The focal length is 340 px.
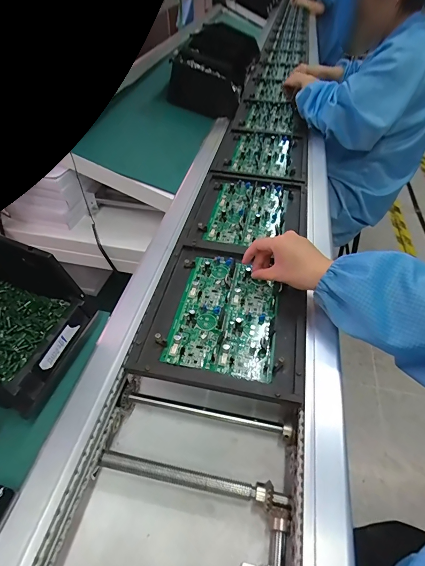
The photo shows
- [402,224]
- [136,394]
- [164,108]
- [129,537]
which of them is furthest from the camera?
[402,224]

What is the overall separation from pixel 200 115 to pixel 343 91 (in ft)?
1.35

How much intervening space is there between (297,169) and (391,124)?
338 mm

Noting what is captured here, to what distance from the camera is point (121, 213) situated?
88.4 centimetres

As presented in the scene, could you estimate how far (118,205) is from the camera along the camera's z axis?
880 mm

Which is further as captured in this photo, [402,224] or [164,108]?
[402,224]

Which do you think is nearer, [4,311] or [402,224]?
[4,311]

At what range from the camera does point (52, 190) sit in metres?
0.78

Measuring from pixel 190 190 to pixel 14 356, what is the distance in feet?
1.63

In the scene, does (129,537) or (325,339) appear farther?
(325,339)

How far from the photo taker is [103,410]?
41.3 centimetres

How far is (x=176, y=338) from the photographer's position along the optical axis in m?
0.47

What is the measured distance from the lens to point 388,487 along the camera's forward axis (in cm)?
102.5

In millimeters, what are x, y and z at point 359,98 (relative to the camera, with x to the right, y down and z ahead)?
(391, -491, 893)

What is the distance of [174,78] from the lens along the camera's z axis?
1029 mm

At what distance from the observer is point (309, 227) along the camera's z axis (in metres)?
0.69

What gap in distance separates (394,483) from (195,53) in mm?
1539

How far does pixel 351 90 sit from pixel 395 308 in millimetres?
730

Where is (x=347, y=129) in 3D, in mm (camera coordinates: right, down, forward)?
(383, -436, 957)

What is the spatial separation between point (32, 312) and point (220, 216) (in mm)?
394

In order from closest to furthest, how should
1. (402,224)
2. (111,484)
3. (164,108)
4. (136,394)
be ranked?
(111,484), (136,394), (164,108), (402,224)

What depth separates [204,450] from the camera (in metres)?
0.48

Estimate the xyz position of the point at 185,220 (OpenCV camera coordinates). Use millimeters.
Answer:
(-53, -123, 666)
